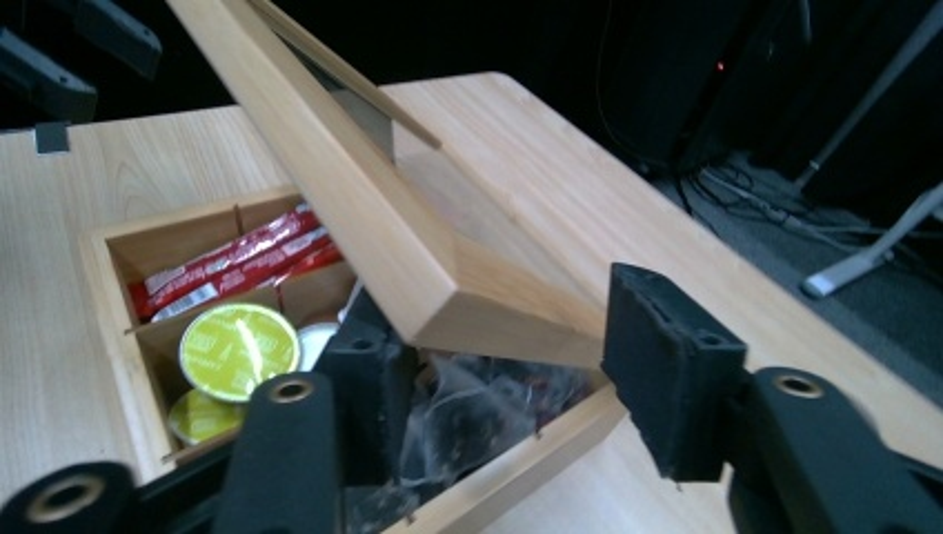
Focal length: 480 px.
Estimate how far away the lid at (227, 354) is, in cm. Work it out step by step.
Physical span ≈ 5.1 cm
Edge pixels: (188, 380), (283, 318)
Span in the image = √((283 − 188)² + (380 − 318)²) = 113 px
Depth = focal length × physical span / span in the image = 480 × 5.1 / 113 = 21.7 cm
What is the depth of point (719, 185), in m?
1.834
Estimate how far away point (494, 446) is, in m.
0.225
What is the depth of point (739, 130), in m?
1.831
